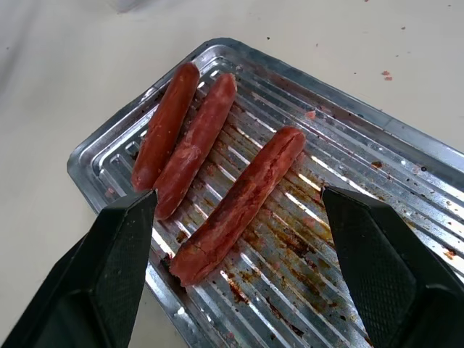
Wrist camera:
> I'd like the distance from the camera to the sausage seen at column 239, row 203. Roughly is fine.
13 cm
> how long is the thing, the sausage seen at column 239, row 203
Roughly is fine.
9 cm
